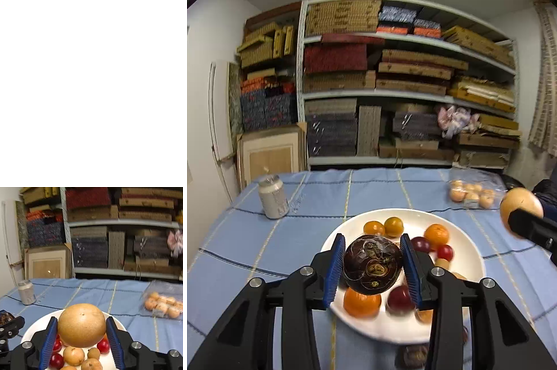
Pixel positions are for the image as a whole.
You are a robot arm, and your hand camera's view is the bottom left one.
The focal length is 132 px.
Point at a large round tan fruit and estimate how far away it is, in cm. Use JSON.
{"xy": [81, 325], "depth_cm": 10.8}
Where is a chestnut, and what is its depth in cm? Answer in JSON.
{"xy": [5, 318], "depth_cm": 17.9}
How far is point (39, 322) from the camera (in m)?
0.360
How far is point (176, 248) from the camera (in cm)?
93.3
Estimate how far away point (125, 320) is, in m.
0.381
